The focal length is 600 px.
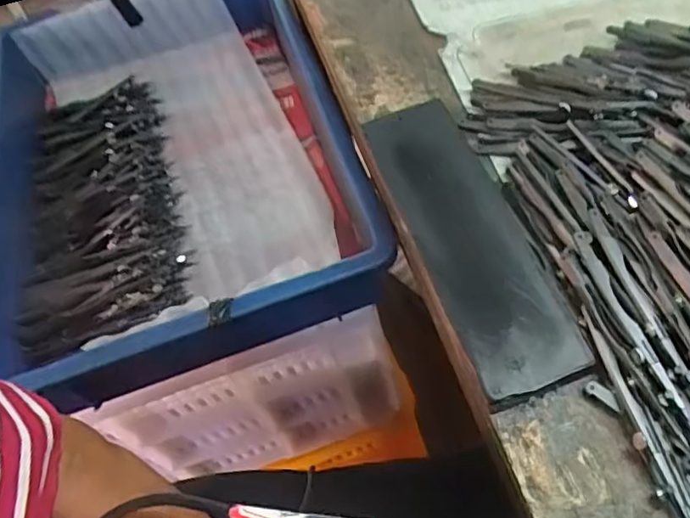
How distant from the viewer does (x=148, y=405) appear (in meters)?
0.522

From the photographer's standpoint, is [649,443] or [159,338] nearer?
[649,443]

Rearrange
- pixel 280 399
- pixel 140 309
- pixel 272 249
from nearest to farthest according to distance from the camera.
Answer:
pixel 140 309 → pixel 272 249 → pixel 280 399

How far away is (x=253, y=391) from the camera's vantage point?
1.830ft

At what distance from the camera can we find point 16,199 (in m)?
0.533

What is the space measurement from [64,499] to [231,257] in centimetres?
25.2

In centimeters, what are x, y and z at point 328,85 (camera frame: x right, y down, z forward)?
(-1.2, -14.0, 49.1)

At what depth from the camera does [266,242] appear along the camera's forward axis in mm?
510

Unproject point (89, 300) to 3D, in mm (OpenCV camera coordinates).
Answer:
(-181, 29, 458)

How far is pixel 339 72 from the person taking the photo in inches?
17.91

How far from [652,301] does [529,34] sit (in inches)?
10.01

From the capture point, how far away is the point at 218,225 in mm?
537

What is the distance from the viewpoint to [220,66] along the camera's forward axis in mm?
626

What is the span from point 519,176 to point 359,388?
337 mm

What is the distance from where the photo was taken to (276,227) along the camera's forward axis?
523 millimetres

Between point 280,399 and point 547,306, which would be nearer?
point 547,306

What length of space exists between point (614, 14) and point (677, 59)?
9.0 centimetres

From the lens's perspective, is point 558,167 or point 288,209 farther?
point 288,209

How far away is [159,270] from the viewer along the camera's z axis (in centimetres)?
46.5

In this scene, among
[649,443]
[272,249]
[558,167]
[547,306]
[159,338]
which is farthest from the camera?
[272,249]

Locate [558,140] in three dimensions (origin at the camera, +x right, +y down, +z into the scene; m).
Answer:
(0.136, -0.076, 0.372)

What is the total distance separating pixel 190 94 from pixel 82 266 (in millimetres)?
208

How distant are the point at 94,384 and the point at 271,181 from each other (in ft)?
0.736
